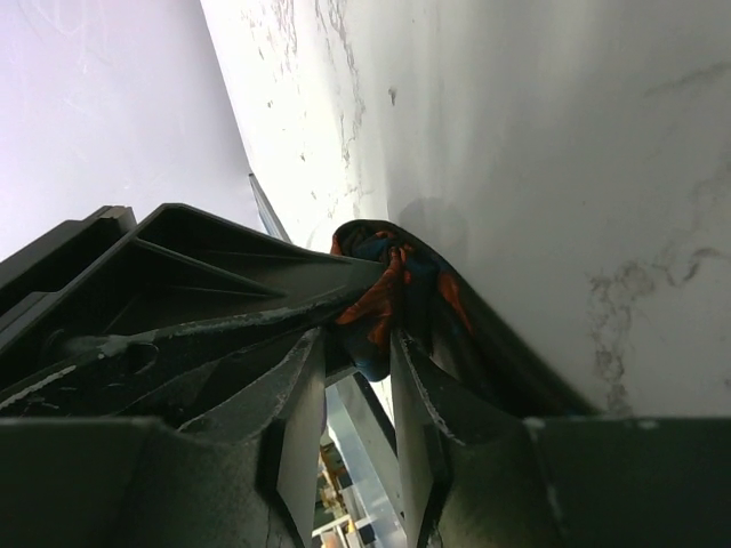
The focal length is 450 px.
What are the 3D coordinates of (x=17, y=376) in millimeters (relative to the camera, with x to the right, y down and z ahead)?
(-76, 22, 97)

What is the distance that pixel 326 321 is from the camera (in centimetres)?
13.9

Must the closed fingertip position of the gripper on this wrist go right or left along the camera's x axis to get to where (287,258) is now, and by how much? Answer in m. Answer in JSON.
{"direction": "left", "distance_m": 0.024}

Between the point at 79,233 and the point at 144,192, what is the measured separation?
64.3cm

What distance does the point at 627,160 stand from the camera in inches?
2.58

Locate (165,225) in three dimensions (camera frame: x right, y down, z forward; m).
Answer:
(-0.066, -0.017, 0.149)

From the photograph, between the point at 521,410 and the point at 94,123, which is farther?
the point at 94,123

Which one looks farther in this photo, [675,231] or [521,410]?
[521,410]

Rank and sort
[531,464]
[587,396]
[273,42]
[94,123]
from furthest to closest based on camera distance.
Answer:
[94,123]
[273,42]
[587,396]
[531,464]

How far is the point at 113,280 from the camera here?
0.125 meters

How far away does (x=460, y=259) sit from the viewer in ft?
0.419

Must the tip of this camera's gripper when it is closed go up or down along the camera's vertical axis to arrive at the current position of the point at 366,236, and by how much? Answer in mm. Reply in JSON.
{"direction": "up", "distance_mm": 35}

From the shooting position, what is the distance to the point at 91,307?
4.63 inches

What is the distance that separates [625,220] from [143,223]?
0.430 feet

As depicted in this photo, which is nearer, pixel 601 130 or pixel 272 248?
pixel 601 130

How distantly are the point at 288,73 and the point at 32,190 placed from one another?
0.593 m

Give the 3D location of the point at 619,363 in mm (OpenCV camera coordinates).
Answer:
(47, 16, 82)

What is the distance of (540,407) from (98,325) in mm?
116

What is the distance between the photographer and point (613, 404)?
0.284ft

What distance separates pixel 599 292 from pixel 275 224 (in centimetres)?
56.6

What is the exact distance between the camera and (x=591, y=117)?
0.069 metres

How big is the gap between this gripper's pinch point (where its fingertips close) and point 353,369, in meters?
0.015

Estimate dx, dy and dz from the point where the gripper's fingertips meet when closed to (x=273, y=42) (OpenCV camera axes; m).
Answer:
(-0.050, -0.155, 0.108)

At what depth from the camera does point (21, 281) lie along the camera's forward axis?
0.381ft

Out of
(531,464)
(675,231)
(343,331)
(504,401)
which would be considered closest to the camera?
(531,464)

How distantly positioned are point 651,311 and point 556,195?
2.6cm

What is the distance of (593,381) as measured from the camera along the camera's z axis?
90mm
